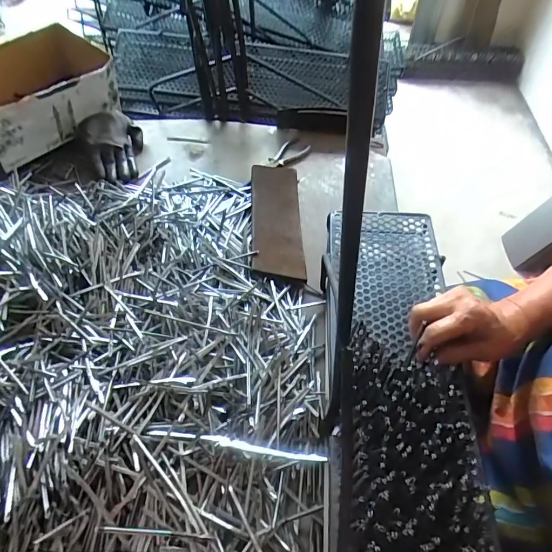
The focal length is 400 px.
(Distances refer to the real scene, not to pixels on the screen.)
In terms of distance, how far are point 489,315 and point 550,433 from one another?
118mm

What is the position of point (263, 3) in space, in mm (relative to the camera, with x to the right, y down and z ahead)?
(-32, -683, 1011)

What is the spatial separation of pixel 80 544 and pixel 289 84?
0.822 m

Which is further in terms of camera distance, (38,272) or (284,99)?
(284,99)

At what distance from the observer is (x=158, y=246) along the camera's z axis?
60.8cm

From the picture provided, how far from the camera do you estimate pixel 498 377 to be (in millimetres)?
507

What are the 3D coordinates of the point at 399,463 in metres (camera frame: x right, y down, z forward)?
(0.105, 0.160, 0.343)

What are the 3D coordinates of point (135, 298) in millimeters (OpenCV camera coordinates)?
(-178, 28, 512)

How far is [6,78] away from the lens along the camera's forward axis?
0.782 m

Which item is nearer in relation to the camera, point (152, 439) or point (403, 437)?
point (403, 437)

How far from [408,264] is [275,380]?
0.233m

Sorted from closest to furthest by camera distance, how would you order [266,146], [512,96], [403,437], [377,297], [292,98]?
[403,437] → [377,297] → [266,146] → [292,98] → [512,96]

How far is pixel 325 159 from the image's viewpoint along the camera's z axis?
80.0 centimetres

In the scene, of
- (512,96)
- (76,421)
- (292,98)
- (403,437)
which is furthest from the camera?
(512,96)

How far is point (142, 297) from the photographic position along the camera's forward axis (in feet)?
1.675

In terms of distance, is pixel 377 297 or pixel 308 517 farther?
pixel 377 297

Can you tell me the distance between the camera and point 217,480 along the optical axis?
0.400m

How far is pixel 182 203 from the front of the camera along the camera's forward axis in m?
0.713

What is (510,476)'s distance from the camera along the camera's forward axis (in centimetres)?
46.7

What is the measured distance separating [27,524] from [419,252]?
525 mm

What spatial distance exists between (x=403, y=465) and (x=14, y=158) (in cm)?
76.3

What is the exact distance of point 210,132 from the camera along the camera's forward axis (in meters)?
0.846

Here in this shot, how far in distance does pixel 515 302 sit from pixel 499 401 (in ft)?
0.438
